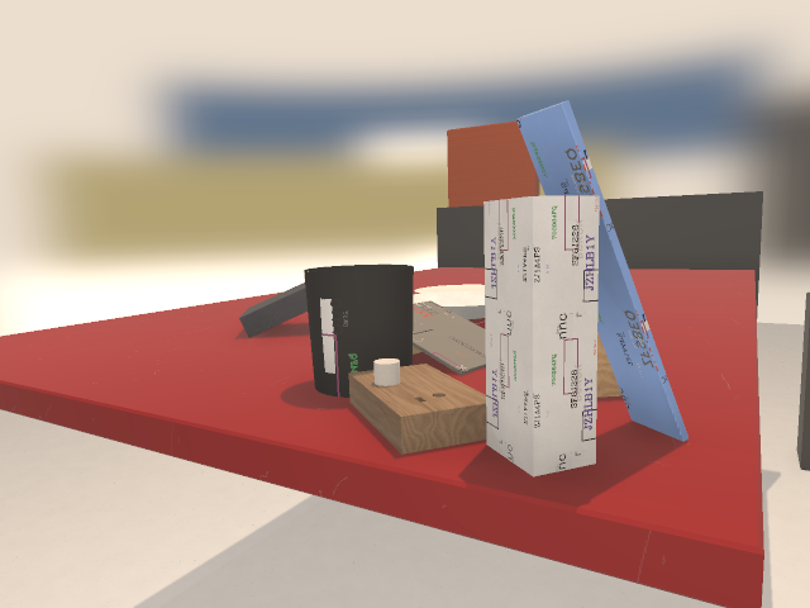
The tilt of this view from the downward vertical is 83 degrees.
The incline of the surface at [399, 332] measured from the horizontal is 88 degrees.
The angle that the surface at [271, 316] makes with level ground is 90 degrees.
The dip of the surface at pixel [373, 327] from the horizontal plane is 88 degrees.
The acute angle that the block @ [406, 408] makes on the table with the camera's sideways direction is 69 degrees.
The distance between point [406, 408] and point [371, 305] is 12 cm.
